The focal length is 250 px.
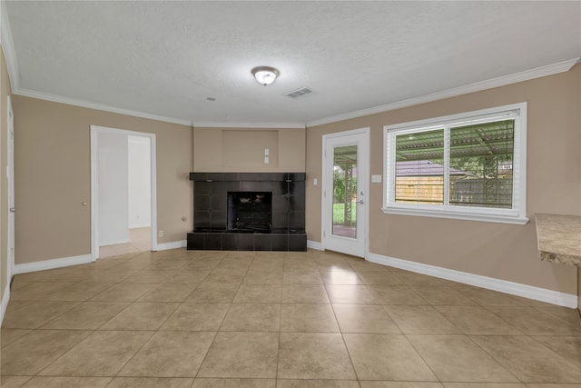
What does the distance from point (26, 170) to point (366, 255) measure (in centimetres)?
518

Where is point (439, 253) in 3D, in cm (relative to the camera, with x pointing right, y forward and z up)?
(205, 339, -81)

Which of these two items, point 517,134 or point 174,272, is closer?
point 517,134

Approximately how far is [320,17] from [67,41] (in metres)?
2.25

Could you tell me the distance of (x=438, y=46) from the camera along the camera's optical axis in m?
2.25

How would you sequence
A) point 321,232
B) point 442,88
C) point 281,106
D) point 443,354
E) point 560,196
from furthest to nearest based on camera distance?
1. point 321,232
2. point 281,106
3. point 442,88
4. point 560,196
5. point 443,354

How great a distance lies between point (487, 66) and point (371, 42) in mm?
1451

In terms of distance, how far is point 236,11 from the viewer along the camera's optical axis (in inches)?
71.2

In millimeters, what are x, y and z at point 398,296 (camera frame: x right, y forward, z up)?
(1210, 2779, -1154)

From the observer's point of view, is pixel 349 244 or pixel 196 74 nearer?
pixel 196 74

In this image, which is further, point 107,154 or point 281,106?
point 107,154

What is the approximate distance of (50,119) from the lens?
3.61 meters

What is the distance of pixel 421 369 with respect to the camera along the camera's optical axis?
1654mm

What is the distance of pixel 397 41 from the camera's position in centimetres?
216

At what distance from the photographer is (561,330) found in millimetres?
2131

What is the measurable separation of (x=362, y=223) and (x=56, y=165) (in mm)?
4815

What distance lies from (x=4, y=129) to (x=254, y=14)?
2.84 m

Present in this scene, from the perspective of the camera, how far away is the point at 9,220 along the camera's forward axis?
2.94 meters

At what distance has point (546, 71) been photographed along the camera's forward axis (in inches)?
104

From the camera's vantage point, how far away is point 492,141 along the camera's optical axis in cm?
305

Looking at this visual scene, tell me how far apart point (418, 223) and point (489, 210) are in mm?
854

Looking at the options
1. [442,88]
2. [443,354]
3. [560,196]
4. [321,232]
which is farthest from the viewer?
[321,232]

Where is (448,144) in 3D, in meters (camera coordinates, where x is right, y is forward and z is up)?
(2.16, 3.39, 0.69)
